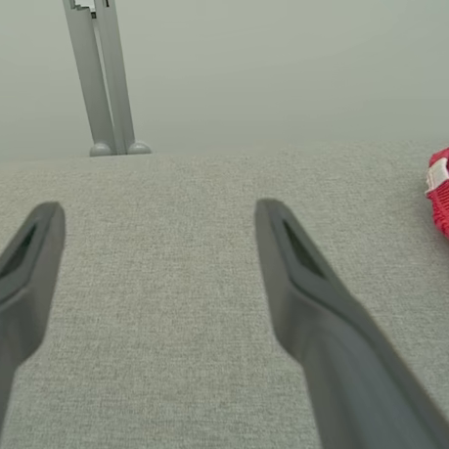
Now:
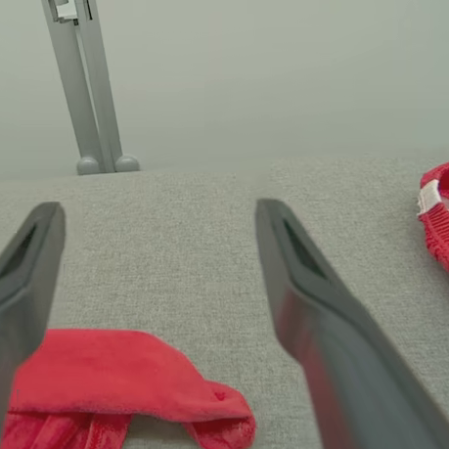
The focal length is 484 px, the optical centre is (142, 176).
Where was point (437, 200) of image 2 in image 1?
[445, 177]
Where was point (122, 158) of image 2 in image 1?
[134, 145]
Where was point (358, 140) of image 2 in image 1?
[369, 131]
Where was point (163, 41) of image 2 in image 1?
[178, 29]
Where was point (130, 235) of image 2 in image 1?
[145, 209]
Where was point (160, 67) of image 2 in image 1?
[174, 55]
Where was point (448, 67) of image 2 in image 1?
out of view
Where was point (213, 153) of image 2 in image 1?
[224, 141]
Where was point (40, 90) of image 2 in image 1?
[55, 76]
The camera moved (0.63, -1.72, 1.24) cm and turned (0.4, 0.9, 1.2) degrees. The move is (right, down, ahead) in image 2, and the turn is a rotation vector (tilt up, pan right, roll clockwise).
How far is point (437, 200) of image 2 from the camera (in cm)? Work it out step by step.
Same point in image 1: (445, 177)
Lens distortion: small
Corrected for the turn = (445, 177) rotated by (-0.4, -0.9, -1.2) degrees = (435, 174)
Disparity in y = 174 - 200 = -26 px
Pixels from centre = 174 - 176 = -2 px
Depth = (focal length · move down - pixels from centre · move ahead) / disparity = (484 · (-1.72) - (-2) · 1.24) / (-26) = (-832.48 - (-2.48)) / (-26) = -830 / (-26) = 31.9 cm
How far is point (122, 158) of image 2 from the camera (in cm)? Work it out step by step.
Same point in image 1: (134, 145)
Lens distortion: small
Corrected for the turn = (134, 145) rotated by (-0.4, -0.9, -1.2) degrees = (126, 149)
Disparity in y = 149 - 158 = -9 px, too small to triangulate
Depth ≈ 81.1 cm
